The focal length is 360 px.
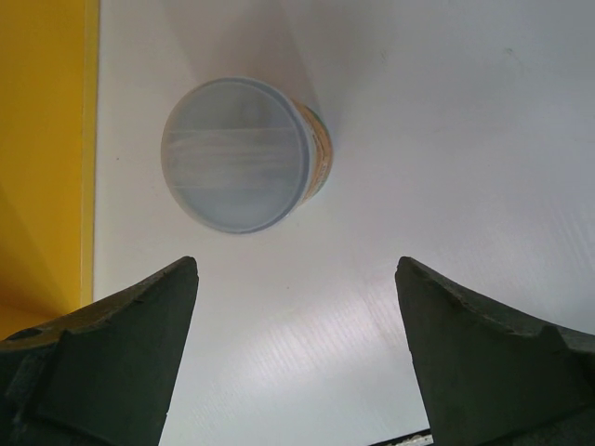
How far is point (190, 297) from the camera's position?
5.42 inches

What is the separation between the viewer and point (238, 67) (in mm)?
246

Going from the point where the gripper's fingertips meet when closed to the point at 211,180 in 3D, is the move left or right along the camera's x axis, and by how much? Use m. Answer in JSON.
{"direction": "left", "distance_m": 0.041}

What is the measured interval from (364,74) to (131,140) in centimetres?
17.8

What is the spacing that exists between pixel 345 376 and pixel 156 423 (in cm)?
19.5

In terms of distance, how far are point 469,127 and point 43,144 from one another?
31.1cm

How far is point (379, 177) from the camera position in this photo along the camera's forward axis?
0.790 ft

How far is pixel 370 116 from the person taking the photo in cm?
23.4

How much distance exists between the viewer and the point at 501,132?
22.0cm

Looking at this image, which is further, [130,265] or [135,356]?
[130,265]

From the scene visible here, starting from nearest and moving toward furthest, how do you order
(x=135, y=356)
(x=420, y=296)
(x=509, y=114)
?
(x=135, y=356) < (x=420, y=296) < (x=509, y=114)

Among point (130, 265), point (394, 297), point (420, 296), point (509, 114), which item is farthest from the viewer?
point (130, 265)

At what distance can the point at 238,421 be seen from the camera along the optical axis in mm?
306

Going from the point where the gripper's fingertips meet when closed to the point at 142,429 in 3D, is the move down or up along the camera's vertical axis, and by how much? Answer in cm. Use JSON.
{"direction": "down", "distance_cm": 3.9}

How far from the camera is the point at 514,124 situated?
217 millimetres

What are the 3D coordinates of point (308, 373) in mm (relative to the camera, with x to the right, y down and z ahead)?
(6, 117, 282)

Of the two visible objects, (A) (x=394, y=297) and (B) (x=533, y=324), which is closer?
(B) (x=533, y=324)

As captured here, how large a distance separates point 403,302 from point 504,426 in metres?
0.066

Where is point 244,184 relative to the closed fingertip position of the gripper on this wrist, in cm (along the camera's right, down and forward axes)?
(-2.5, -3.5, 2.4)

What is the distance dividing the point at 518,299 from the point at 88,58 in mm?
345

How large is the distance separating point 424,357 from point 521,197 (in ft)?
0.513

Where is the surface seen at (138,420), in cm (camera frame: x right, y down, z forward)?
(-4.2, 5.1, 9.4)

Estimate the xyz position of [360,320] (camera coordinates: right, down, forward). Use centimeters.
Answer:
(4.3, 7.1, 26.4)

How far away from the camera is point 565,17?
0.201 m

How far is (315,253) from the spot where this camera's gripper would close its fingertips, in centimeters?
11.2

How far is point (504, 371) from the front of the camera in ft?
0.237

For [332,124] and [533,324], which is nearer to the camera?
[533,324]
